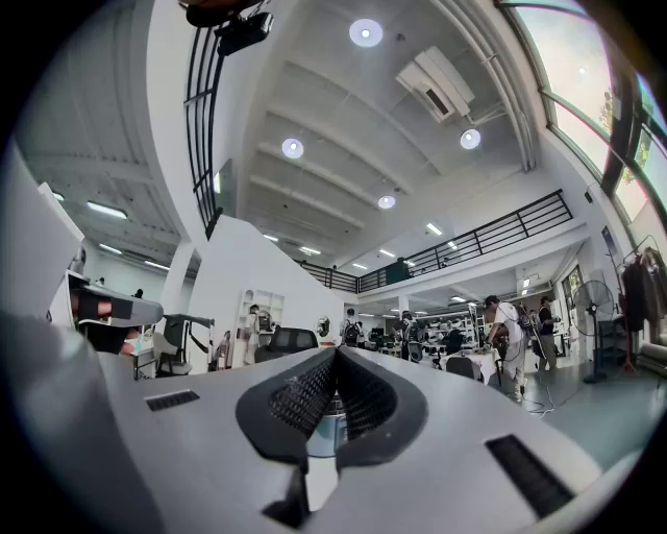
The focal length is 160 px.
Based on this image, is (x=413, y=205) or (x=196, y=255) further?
(x=413, y=205)

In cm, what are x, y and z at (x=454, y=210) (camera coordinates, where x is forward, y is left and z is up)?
(461.1, -412.0, 208.4)

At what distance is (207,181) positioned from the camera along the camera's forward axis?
251.3 cm

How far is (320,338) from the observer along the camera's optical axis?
13.122 feet

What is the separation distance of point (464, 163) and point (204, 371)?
27.069ft

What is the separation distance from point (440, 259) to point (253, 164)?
23.198ft

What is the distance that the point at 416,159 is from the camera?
4272 mm

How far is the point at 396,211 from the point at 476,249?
359.1cm

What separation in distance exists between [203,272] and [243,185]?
11.480ft

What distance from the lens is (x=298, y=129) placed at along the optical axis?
367.2 cm

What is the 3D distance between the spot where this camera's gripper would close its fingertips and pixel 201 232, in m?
3.901

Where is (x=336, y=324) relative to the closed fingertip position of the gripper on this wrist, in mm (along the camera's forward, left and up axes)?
(4329, 36, -1556)

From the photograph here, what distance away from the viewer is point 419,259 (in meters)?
5.108

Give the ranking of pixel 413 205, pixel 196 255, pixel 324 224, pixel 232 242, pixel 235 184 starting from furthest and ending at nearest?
pixel 324 224, pixel 413 205, pixel 235 184, pixel 232 242, pixel 196 255

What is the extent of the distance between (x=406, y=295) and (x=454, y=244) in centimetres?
223.6

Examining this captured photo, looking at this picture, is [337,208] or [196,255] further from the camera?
[337,208]

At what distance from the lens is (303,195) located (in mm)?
5954

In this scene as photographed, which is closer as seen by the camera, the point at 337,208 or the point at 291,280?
the point at 291,280

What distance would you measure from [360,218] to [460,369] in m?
6.690

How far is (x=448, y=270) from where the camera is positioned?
3.873 meters

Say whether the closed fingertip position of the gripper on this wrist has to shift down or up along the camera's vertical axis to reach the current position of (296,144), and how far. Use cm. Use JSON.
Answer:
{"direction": "up", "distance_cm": 310.3}

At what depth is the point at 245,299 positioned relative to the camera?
3.226m

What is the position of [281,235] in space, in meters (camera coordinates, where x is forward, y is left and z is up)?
(7.698, 2.834, 1.743)

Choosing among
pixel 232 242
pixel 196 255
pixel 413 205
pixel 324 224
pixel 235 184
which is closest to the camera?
pixel 196 255

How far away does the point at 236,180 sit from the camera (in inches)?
161.36

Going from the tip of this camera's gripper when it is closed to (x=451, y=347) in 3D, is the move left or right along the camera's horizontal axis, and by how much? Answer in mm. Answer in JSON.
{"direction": "right", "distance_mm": 2706}

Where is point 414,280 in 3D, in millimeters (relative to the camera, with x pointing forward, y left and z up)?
(4698, -2420, -335)
